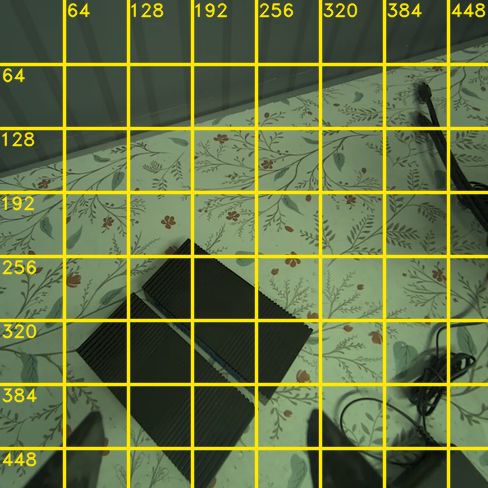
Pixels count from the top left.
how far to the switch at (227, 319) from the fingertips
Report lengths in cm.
~15.8 cm

